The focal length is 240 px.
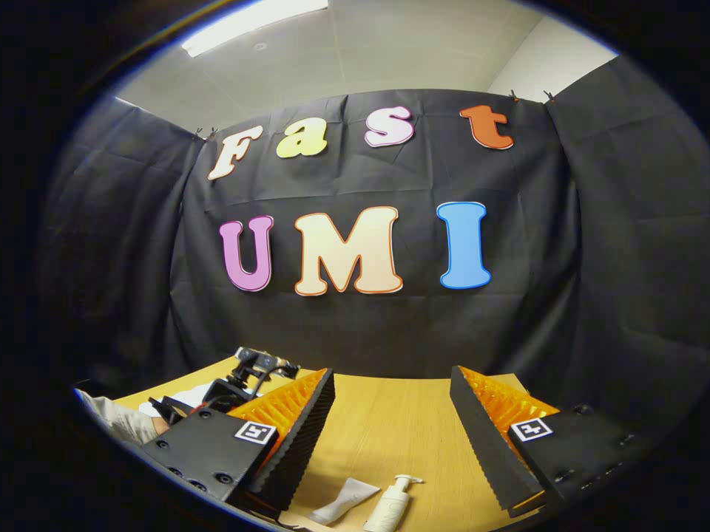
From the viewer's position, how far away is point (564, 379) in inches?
21.84

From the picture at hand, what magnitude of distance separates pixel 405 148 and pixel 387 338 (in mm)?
805

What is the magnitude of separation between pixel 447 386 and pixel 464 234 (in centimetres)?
57.8

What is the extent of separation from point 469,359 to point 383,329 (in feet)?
1.104

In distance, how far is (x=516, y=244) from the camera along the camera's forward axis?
0.662m

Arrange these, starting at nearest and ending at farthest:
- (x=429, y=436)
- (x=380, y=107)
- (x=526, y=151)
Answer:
(x=429, y=436)
(x=526, y=151)
(x=380, y=107)

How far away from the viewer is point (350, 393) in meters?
0.648

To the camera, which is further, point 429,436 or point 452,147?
point 452,147

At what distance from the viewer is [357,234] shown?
812 millimetres

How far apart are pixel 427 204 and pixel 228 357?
1124 mm

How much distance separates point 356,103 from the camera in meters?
0.864

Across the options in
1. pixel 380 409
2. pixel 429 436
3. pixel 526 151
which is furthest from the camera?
pixel 526 151

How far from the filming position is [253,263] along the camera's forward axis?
2.886 ft

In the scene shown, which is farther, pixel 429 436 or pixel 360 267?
pixel 360 267

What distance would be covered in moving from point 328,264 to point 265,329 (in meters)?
0.400

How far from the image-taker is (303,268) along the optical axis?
2.744 feet

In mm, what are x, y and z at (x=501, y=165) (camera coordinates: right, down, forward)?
(526, -441, 686)

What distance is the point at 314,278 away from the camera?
82.7cm

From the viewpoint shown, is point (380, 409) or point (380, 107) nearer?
point (380, 409)

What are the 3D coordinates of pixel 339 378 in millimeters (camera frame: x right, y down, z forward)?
(-70, 448, 750)

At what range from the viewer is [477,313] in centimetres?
70.0

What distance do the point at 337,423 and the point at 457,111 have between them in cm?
134.1

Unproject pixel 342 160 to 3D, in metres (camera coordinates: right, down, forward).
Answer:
(-0.062, -0.471, 0.854)
